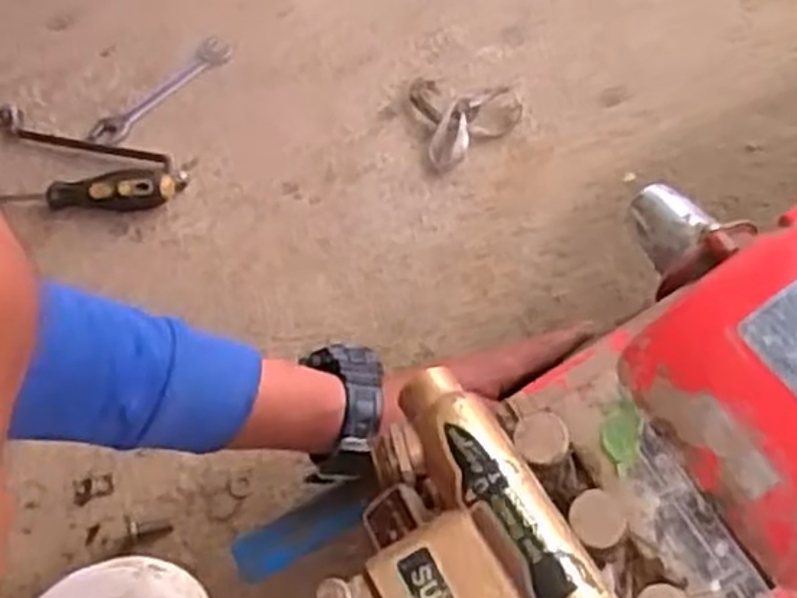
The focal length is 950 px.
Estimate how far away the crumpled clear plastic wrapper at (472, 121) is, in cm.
82.0
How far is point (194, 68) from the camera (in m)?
0.875
